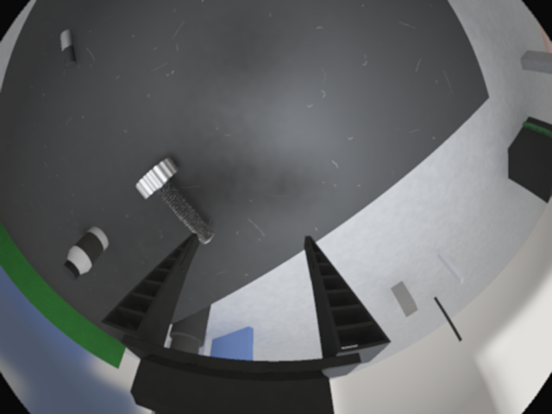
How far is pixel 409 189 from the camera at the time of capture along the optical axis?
1006 mm

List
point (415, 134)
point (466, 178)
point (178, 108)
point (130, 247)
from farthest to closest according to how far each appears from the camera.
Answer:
point (466, 178), point (130, 247), point (415, 134), point (178, 108)

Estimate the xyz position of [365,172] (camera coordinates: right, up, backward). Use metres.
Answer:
(0.107, 0.041, -0.221)

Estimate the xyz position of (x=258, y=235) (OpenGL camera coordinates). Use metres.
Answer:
(-0.023, -0.036, -0.254)

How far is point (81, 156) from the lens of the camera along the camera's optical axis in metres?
0.182

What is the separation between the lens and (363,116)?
0.620 feet

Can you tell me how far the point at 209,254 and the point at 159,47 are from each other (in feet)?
0.897

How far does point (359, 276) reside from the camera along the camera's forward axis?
52.08 inches

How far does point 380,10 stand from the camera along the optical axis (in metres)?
0.125

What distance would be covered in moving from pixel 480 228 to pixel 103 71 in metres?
2.569

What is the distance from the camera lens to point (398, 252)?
4.076 feet

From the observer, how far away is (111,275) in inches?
11.47

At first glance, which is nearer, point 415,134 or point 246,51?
point 246,51

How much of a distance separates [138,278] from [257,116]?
1.119 ft

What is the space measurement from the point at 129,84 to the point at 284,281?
132.3 cm

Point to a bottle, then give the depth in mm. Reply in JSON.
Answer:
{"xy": [84, 253], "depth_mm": 194}

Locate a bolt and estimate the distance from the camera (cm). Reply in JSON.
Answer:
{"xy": [173, 198], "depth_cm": 19.0}

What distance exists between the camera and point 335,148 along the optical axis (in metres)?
0.206

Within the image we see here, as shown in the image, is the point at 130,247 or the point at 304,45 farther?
the point at 130,247
